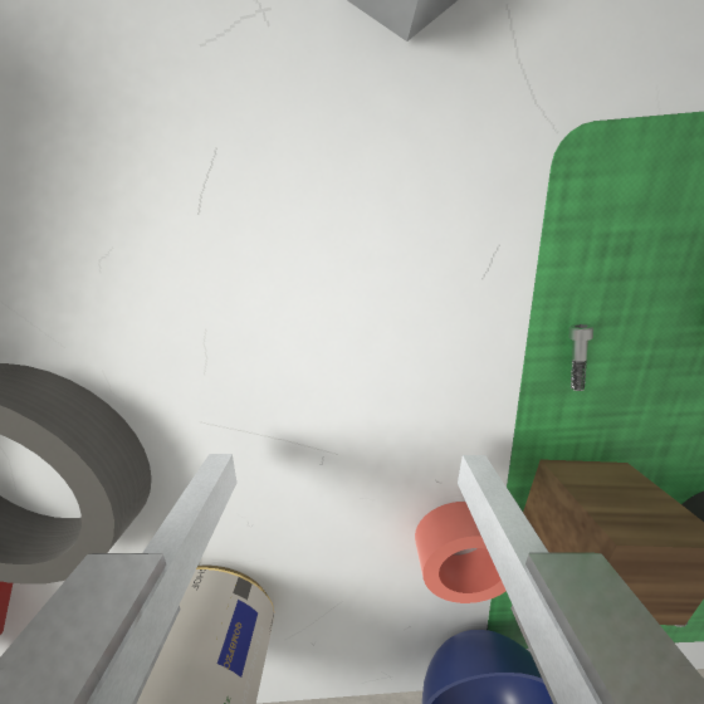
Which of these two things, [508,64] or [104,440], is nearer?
[508,64]

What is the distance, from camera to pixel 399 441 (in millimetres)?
137

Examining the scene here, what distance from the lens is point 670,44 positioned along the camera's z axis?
0.088 metres

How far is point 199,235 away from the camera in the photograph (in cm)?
10.6

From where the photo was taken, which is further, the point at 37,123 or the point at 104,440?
the point at 104,440

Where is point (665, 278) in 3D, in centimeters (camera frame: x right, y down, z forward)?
(12.0, -2.8, 11.0)

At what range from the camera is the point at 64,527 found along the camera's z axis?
5.85 inches

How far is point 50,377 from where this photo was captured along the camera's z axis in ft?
0.402

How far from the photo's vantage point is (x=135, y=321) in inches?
4.61

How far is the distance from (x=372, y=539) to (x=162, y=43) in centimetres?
22.1

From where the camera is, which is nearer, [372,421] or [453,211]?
[453,211]

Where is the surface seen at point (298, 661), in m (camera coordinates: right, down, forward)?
(-0.037, 0.214, 0.199)

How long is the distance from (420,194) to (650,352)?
11.7 centimetres

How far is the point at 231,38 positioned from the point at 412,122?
0.060 meters

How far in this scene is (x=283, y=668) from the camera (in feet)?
0.661

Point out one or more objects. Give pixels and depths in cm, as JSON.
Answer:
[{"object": "block", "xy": [622, 531], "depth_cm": 10.4}, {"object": "bolt", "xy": [580, 353], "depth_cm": 11.4}, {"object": "bowl", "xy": [483, 661], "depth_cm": 15.5}]

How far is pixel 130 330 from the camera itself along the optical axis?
11.8cm

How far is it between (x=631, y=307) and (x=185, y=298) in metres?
0.177
